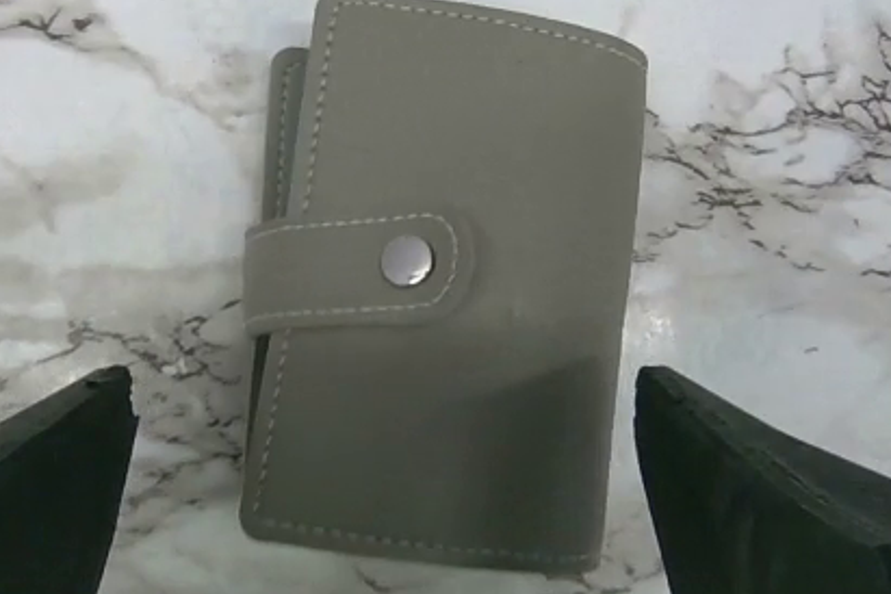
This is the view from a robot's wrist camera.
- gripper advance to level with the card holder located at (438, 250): 2 cm.
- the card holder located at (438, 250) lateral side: Right.
